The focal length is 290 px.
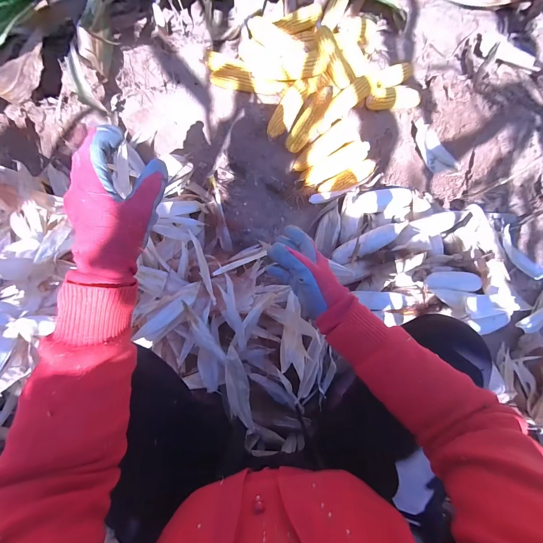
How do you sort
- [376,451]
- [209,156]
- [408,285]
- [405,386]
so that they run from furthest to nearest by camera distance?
[209,156], [408,285], [376,451], [405,386]

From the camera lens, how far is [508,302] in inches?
30.82

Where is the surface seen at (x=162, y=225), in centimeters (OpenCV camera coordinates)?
(-28.1, -11.9, 73.6)

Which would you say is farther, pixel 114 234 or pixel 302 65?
pixel 302 65

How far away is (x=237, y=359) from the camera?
0.675 metres

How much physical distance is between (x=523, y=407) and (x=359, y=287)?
0.525m

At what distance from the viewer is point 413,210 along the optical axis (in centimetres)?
84.0

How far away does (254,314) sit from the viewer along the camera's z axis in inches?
25.86

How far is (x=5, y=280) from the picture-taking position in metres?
0.630

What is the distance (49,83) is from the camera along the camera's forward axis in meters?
0.784

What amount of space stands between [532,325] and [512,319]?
0.148 ft

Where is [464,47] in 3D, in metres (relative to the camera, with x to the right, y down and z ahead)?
(0.703, -0.815, 1.039)

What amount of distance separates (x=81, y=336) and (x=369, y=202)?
730 mm

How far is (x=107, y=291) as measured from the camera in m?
0.258

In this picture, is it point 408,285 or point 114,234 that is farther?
point 408,285

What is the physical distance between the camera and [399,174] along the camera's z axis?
873 mm

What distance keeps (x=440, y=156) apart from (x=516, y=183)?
0.270 meters

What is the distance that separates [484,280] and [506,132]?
0.480 meters

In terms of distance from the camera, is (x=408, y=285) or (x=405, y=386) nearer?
(x=405, y=386)

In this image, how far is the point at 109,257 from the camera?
0.843ft

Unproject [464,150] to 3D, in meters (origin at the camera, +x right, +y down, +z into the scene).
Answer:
(0.597, -0.373, 0.884)

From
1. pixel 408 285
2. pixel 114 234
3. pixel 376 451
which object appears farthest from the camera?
pixel 408 285

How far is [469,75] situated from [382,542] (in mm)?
1292
